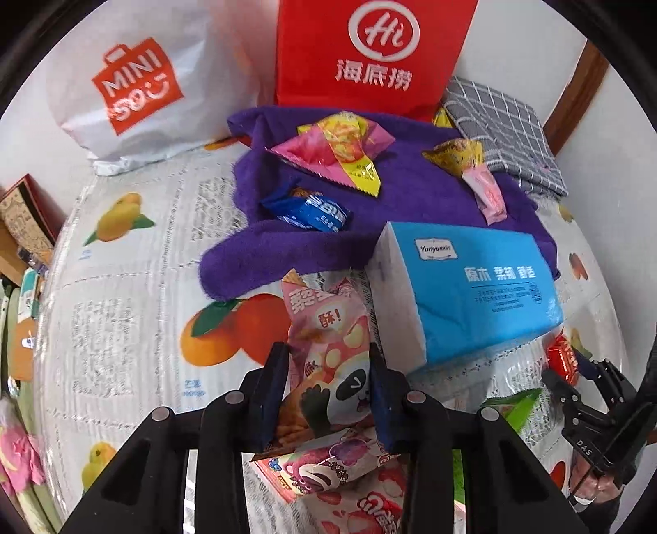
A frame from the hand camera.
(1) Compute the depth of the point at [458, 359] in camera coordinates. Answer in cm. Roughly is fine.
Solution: I'd say 13 centimetres.
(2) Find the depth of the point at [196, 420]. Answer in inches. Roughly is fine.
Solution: Its depth is about 3 inches.
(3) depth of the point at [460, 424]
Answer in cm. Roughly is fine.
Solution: Its depth is about 6 centimetres.
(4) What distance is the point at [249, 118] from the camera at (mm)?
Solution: The point at [249, 118] sits about 227 millimetres away.
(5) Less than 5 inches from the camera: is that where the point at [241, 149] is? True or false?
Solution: False
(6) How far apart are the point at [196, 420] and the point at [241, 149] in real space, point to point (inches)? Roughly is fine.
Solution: 11 inches or so.
